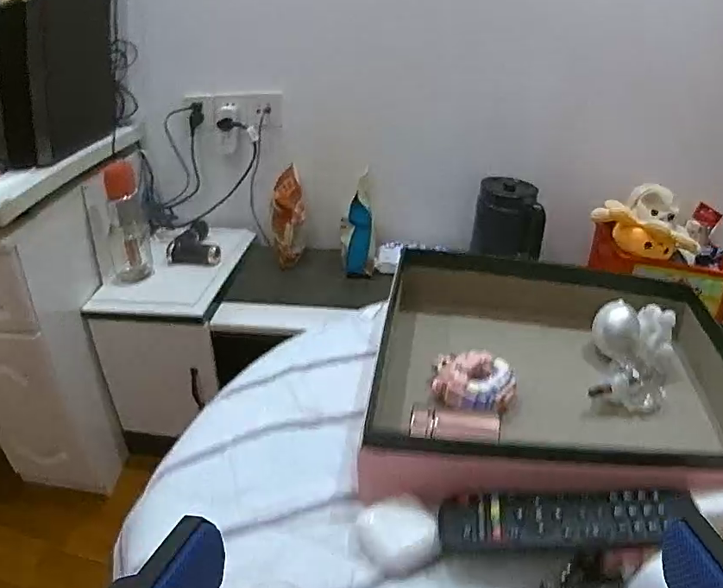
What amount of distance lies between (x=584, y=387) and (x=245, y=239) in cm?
101.8

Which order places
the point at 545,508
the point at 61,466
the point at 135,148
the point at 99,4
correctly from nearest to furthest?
the point at 545,508, the point at 99,4, the point at 61,466, the point at 135,148

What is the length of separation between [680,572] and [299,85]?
1218mm

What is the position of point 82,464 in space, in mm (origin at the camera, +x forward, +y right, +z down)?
(1066, -660, 363)

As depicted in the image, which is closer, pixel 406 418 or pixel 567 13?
pixel 406 418

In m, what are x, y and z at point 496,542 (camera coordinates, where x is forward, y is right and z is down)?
(0.241, 0.066, 0.125)

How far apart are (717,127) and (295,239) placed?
106.5cm

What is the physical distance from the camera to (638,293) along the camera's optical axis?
0.45 m

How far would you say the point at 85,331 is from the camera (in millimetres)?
1048

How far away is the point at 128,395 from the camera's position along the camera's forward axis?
1139 millimetres

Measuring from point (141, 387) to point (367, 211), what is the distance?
633 millimetres

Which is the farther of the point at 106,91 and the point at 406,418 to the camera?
the point at 106,91

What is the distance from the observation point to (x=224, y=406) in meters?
0.37

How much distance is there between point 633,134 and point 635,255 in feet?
1.09

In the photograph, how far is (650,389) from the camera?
37.3cm

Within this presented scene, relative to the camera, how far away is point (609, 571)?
240mm

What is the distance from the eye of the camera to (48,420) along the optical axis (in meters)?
1.00

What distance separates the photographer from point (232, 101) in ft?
3.86

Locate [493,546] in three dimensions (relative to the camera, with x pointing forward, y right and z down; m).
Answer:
(0.241, 0.065, 0.127)

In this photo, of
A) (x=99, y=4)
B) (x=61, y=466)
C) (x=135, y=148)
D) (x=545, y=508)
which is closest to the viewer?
(x=545, y=508)

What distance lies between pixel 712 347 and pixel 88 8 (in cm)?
125.2

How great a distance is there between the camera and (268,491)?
300 millimetres

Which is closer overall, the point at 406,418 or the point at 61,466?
the point at 406,418
